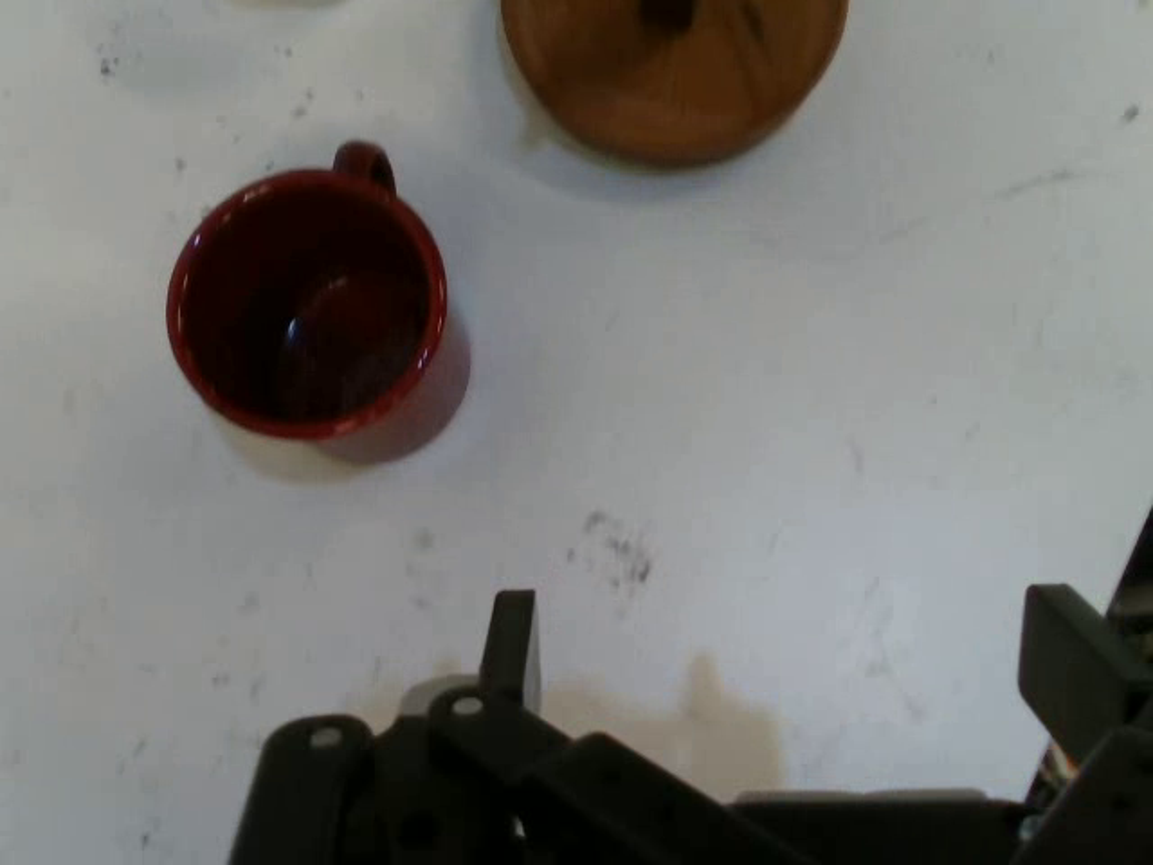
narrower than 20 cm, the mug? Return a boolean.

true

